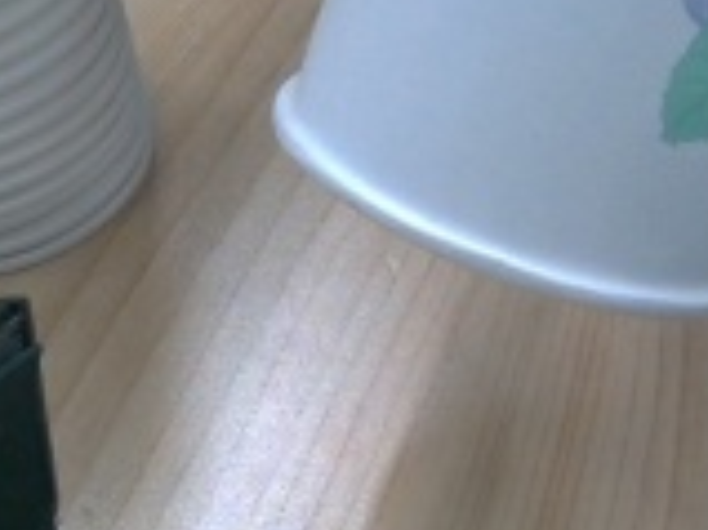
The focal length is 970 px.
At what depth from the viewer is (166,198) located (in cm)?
21.7

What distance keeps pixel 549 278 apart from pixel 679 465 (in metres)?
0.081

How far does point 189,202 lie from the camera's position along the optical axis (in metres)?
0.216

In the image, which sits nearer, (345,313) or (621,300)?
(621,300)

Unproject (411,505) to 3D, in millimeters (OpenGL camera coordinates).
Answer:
(10, -43, -168)

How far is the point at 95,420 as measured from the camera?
18.2 cm

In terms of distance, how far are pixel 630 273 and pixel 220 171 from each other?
130mm

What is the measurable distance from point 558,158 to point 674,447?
9.0 centimetres

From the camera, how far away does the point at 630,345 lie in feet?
0.620

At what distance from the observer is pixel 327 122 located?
120mm

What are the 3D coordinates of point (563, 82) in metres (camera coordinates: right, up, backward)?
(0.022, 0.019, -0.103)

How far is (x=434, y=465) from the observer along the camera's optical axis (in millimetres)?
173

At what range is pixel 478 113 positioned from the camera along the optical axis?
0.107 metres

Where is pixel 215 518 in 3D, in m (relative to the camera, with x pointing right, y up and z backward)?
(-0.024, -0.044, -0.168)

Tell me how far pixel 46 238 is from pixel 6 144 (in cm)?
2.5

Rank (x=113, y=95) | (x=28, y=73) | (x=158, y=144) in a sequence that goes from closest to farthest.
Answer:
(x=28, y=73) < (x=113, y=95) < (x=158, y=144)

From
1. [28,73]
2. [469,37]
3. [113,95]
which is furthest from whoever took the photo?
[113,95]

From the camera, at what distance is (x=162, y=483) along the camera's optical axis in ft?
0.568

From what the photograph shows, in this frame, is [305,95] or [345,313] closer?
[305,95]

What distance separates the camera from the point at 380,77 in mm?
113

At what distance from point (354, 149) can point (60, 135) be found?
0.093m

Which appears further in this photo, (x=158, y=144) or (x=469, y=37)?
(x=158, y=144)

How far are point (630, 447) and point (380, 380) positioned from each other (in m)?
0.049
